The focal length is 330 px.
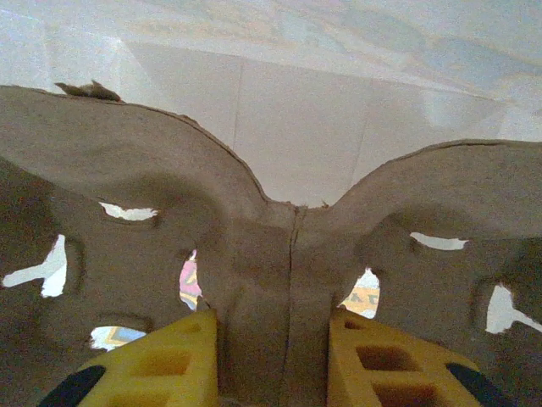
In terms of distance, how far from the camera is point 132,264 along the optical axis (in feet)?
0.390

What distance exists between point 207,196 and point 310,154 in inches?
5.00

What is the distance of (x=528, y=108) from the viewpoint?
17.9cm

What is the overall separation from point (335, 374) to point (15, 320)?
103mm

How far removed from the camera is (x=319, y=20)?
0.590ft

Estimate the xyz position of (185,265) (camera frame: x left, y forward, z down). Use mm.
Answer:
(29, 117, 22)

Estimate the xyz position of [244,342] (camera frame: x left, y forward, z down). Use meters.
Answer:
(0.006, 0.081, 0.033)

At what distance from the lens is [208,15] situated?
0.607ft

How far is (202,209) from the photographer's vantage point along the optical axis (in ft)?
0.319

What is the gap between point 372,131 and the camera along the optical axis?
191 mm

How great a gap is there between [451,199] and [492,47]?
0.147 meters

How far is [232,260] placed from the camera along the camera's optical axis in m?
0.082

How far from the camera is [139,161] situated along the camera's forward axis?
0.075 m

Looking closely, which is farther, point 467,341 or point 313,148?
point 313,148

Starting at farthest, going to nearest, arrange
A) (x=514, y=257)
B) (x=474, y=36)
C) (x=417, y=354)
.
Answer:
(x=474, y=36)
(x=514, y=257)
(x=417, y=354)

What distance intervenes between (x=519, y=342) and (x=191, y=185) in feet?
0.371

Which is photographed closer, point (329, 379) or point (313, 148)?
point (329, 379)

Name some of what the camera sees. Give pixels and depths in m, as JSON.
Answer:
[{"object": "brown pulp cup carrier", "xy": [271, 237], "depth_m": 0.079}]
